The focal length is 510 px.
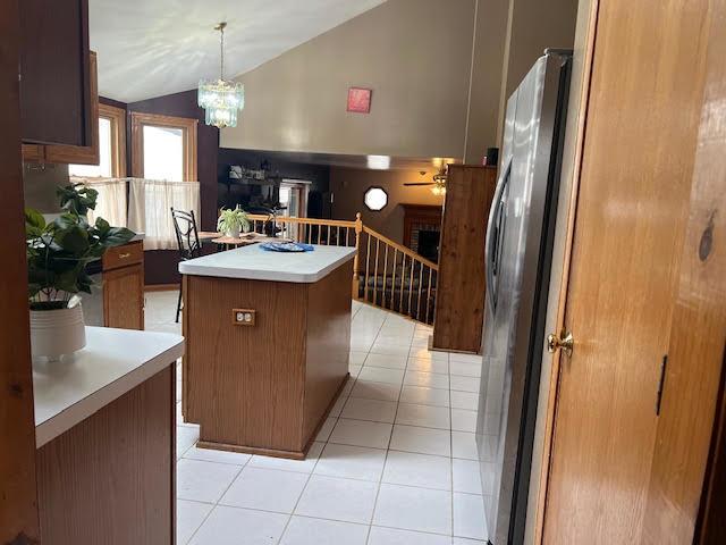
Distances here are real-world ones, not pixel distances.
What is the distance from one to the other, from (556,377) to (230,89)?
431 cm

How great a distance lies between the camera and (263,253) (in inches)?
116

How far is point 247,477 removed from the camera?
7.44 ft

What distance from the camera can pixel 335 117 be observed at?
6020 mm

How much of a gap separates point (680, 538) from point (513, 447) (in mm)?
1246

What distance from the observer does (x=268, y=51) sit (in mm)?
5730

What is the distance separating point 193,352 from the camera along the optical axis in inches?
95.0

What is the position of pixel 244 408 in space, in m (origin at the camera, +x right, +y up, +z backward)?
(-0.57, -0.65, -2.45)

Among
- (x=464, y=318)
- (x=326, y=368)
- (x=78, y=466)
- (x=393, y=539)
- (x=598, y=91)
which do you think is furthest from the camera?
(x=464, y=318)

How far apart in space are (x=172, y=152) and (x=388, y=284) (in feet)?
13.7

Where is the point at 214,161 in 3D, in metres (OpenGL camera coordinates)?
(-1.84, 1.37, -6.37)

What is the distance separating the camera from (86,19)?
1.19 m

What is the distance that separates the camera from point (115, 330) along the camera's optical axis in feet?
4.43

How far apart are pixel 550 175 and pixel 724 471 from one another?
126 centimetres

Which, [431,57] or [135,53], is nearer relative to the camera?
[135,53]

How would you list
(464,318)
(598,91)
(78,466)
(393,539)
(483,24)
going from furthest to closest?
(483,24), (464,318), (393,539), (598,91), (78,466)

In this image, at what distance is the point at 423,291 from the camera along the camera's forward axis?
860 cm

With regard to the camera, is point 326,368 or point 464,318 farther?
point 464,318

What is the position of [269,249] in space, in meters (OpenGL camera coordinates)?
(-0.57, 0.14, -3.12)

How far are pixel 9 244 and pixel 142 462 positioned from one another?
82 centimetres

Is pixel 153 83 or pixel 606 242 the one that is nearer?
pixel 606 242

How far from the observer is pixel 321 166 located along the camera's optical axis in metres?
10.2

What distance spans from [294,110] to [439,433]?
176 inches
